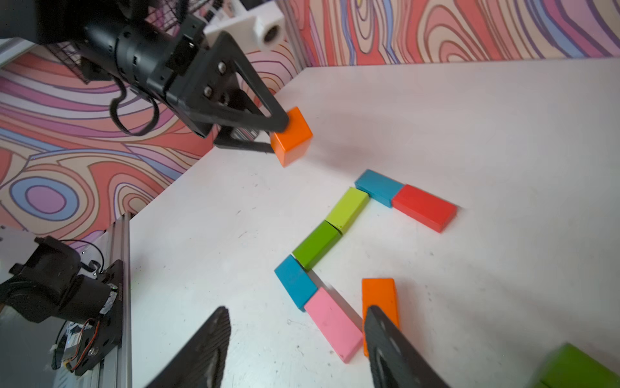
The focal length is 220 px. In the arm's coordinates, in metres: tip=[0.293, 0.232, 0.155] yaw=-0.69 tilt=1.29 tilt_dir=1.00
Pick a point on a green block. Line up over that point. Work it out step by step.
Green block: at (324, 237)
Spot straight below the gripper: (365, 375)
Gap right in the picture ≈ -0.022 m
Gap up in the picture ≈ 0.130 m
Picture right, in the arm's axes = (cos(yaw), sin(yaw)) = (cos(-0.69), sin(-0.69)) = (0.771, -0.637)
Picture up, in the arm's axes = (-sin(yaw), cos(yaw)) = (0.637, 0.771)
Move = gap right · picture right + gap up · picture up = -0.022 · (0.771, -0.637) + 0.130 · (0.637, 0.771) = (0.066, 0.114) m
New position = tip + move = (0.293, 0.232) + (0.066, 0.114) = (0.359, 0.346) m
Distance to move = √(0.066² + 0.114²) = 0.132 m
Lined up before the move (within 0.02 m)? 0.132 ≥ 0.02, so no
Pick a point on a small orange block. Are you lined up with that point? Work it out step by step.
Small orange block: at (291, 142)
Spot straight below the gripper: (365, 375)
Gap right in the picture ≈ -0.010 m
Gap up in the picture ≈ 0.139 m
Picture right, in the arm's axes = (cos(yaw), sin(yaw)) = (cos(-0.69), sin(-0.69)) = (0.771, -0.637)
Picture up, in the arm's axes = (-sin(yaw), cos(yaw)) = (0.637, 0.771)
Move = gap right · picture right + gap up · picture up = -0.010 · (0.771, -0.637) + 0.139 · (0.637, 0.771) = (0.081, 0.114) m
New position = tip + move = (0.293, 0.232) + (0.081, 0.114) = (0.374, 0.346) m
Distance to move = √(0.081² + 0.114²) = 0.140 m
Lined up (within 0.02 m)? 0.140 ≥ 0.02, so no
